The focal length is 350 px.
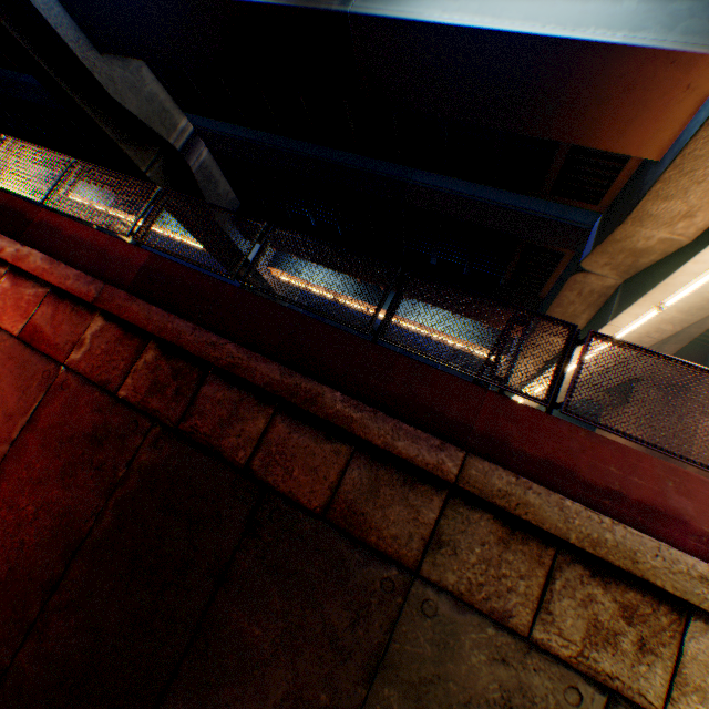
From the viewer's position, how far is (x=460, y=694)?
3582mm

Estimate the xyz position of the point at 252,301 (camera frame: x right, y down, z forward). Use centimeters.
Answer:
(-162, -83, 560)

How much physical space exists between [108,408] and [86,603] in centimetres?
251

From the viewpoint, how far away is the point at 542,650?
3568 mm

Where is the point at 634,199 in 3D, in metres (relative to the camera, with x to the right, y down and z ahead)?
(6.41, -3.54, 8.12)

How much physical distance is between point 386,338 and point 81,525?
4.92m

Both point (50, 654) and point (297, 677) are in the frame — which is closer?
point (297, 677)

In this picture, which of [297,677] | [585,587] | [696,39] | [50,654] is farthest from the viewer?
[696,39]

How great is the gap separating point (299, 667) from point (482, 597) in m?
2.15

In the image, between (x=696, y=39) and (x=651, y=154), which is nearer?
(x=696, y=39)

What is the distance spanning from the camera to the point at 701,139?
6172 millimetres

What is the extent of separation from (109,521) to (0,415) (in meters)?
2.76

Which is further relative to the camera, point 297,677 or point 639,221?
point 639,221

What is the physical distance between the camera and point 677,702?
3.25 metres

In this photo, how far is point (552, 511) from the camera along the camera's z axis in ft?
12.2

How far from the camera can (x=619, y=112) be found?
23.4 ft

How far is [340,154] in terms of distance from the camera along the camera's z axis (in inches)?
654

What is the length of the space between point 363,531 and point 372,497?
380 millimetres

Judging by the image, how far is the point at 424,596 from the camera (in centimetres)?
388

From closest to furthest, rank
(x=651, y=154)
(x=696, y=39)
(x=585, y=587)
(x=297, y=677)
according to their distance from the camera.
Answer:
(x=585, y=587) → (x=297, y=677) → (x=696, y=39) → (x=651, y=154)

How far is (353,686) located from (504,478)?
272 cm

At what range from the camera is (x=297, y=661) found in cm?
392

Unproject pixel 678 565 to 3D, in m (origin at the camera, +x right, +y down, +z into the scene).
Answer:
(3.12, 2.03, 3.41)
